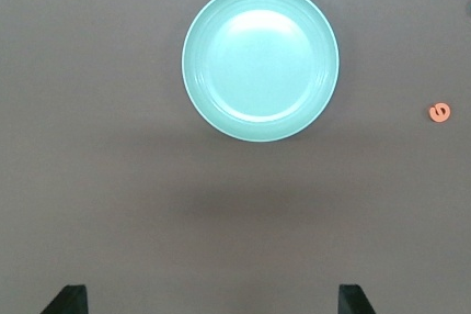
The green plate at [260, 63] sits 0.420 m from the gripper's fingertips.
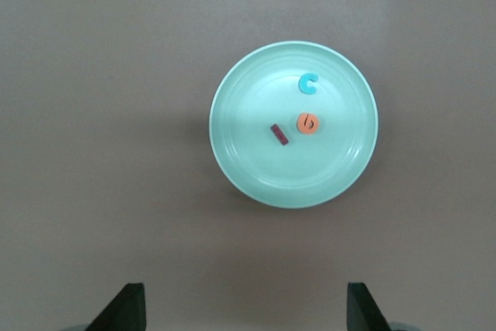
The green plate at [248, 157] sits 0.270 m from the gripper's fingertips.
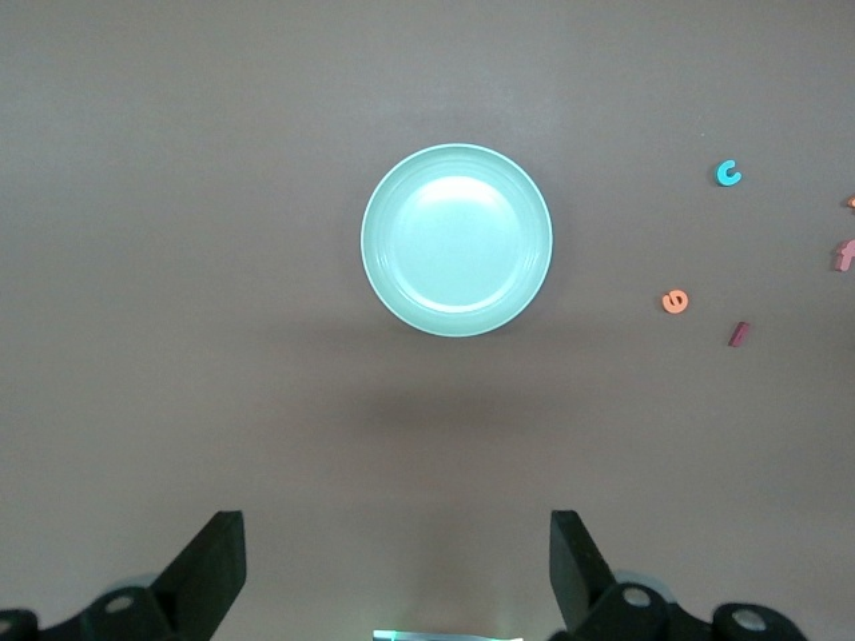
The green plate at [454, 241] sits 0.420 m from the gripper's fingertips.
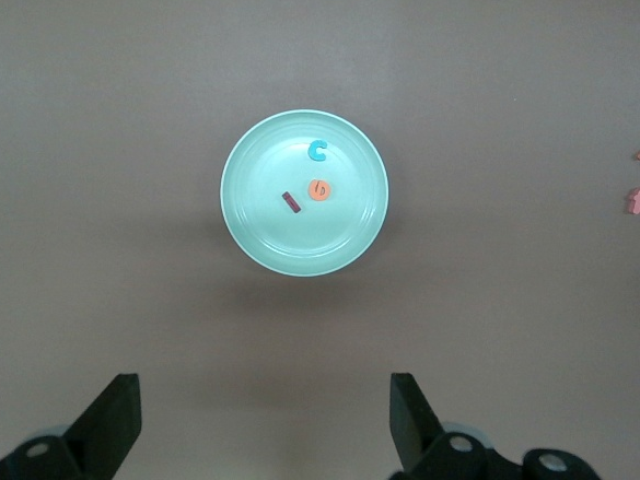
The green plate at [257, 234] sits 0.362 m from the gripper's fingertips.
